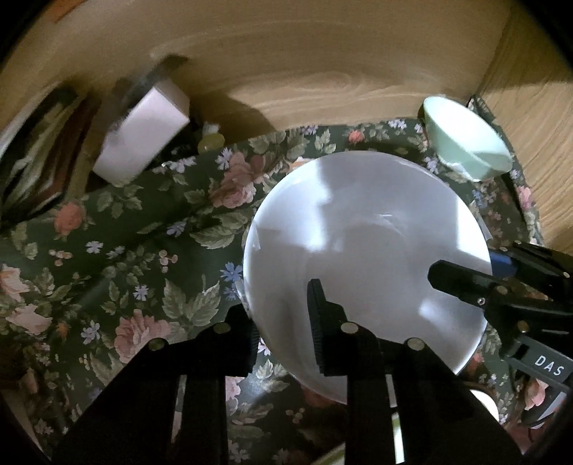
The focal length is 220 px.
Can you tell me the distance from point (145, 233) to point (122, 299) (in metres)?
0.070

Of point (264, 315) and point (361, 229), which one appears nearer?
point (264, 315)

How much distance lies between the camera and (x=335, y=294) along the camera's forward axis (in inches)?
5.23

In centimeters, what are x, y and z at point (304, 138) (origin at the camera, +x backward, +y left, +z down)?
(-20.7, -1.8, -9.3)

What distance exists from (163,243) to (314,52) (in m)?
0.215

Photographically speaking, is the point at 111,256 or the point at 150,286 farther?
the point at 150,286

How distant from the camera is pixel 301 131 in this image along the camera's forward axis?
19.5 cm

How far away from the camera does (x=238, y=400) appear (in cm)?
11.4

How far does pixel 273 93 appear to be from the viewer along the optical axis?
0.184 metres

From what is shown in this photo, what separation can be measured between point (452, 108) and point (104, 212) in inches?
15.84

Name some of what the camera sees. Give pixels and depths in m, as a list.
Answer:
- white plate (365, 250): 0.145 m

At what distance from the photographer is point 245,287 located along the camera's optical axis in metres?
0.090

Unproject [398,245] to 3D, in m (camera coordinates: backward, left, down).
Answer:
(-0.146, -0.081, 0.010)

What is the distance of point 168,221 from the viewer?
13.4 cm

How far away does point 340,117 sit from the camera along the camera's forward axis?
0.742ft

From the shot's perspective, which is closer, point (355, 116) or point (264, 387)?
point (264, 387)

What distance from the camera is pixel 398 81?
0.196 metres

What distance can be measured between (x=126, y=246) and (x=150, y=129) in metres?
0.077
